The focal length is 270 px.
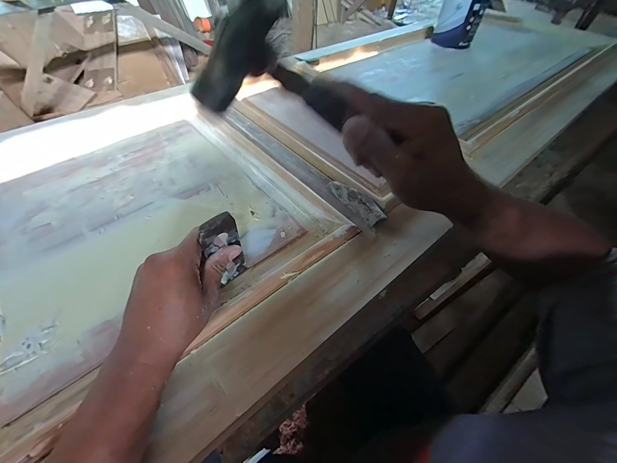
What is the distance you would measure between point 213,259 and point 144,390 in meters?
0.13

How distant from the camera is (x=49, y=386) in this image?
0.938 feet

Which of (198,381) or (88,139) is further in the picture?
(88,139)

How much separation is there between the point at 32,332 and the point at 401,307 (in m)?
0.48

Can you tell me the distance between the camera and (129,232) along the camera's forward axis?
1.370 ft

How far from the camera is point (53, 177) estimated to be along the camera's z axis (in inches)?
19.49

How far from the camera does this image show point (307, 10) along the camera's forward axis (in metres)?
1.62

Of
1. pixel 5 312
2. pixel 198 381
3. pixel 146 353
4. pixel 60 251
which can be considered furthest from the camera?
pixel 60 251

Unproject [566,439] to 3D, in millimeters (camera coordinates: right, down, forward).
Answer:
(249, 200, 259)

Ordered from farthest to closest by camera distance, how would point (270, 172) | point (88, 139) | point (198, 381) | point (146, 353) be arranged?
point (88, 139), point (270, 172), point (198, 381), point (146, 353)

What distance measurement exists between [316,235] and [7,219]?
49.2cm

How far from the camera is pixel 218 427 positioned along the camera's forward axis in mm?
260

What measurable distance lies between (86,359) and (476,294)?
1.23m

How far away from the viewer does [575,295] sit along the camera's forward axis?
29.8cm

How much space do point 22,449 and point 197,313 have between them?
0.601 ft

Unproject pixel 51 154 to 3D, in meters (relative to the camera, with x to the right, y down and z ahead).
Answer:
(-0.537, -0.161, 0.561)

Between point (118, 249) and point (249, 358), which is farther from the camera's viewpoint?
point (118, 249)

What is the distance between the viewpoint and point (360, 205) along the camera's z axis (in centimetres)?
43.5

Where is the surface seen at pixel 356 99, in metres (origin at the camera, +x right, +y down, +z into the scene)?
(0.036, -0.099, 0.203)

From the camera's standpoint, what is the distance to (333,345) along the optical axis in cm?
36.6

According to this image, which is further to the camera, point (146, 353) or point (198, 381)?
point (198, 381)

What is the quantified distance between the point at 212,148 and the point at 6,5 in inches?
89.92

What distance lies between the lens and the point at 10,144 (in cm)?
54.7
